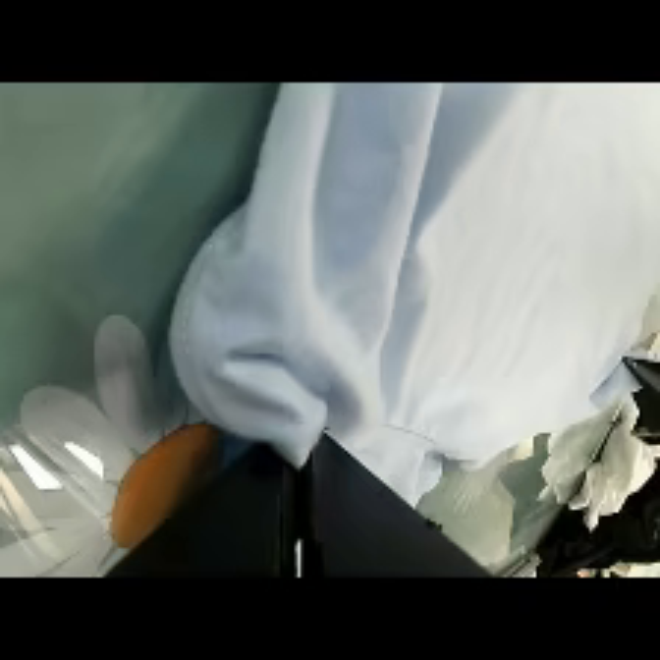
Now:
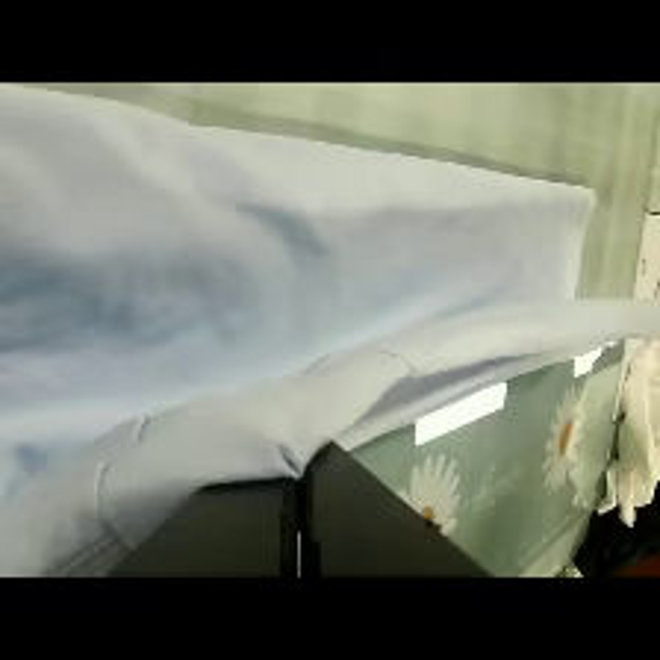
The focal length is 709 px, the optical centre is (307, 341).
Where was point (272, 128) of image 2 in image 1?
out of view
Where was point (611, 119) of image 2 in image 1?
out of view
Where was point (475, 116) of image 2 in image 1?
out of view
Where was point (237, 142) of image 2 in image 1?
out of view
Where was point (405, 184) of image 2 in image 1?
out of view
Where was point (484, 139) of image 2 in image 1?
out of view
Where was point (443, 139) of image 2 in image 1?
out of view
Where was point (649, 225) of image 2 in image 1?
out of view
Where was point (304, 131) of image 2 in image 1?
out of view
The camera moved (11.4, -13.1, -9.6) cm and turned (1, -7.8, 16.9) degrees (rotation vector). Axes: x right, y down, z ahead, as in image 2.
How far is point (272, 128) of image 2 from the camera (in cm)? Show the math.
Match in image 1: out of view, so can't triangulate
Estimated depth: about 33.1 cm
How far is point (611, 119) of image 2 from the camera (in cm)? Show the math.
Match in image 1: out of view, so can't triangulate
Estimated depth: about 67.7 cm
